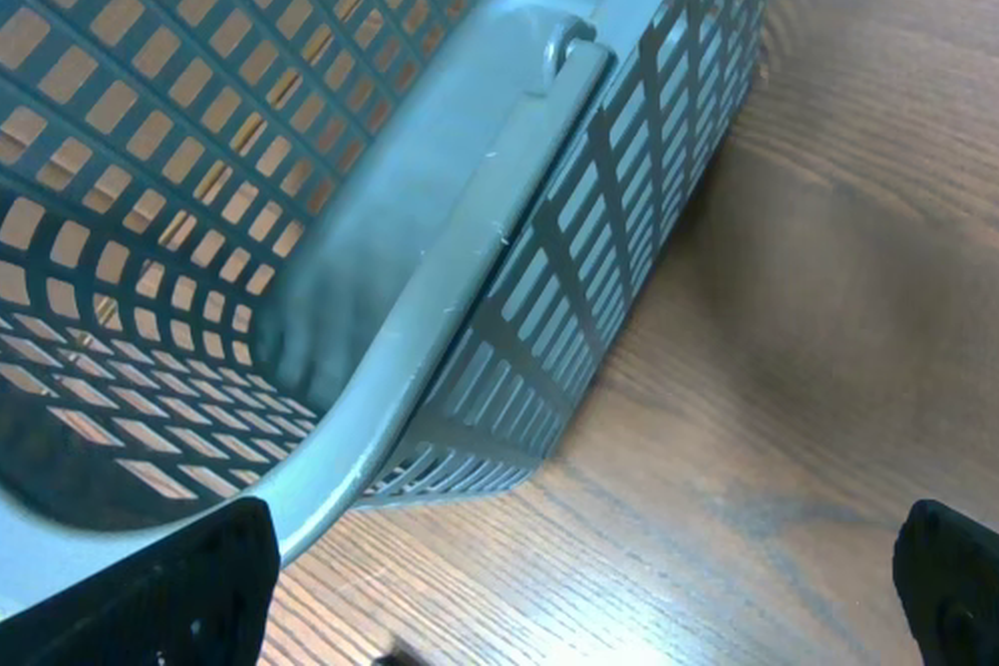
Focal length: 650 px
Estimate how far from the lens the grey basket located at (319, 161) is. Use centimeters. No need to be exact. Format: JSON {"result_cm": 44}
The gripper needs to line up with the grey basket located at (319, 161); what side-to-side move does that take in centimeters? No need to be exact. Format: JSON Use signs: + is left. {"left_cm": 18}
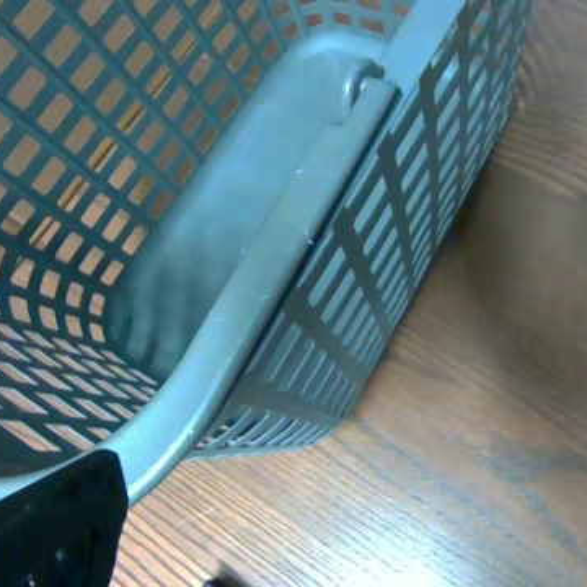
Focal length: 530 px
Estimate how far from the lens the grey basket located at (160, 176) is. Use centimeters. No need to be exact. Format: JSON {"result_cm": 44}
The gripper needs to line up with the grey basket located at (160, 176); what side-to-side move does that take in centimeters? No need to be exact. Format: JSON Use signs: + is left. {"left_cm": 18}
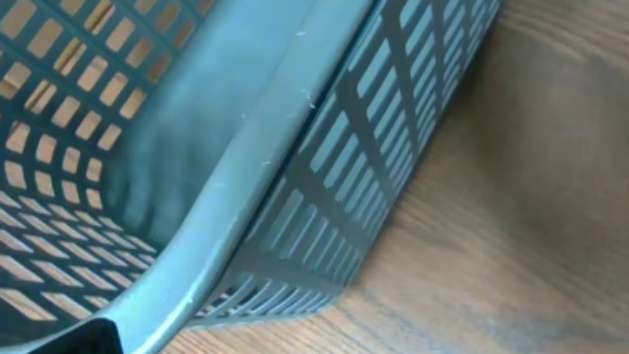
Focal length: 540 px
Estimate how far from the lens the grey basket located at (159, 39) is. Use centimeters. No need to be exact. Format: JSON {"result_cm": 44}
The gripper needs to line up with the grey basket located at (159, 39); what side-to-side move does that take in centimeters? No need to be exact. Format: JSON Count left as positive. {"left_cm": 18}
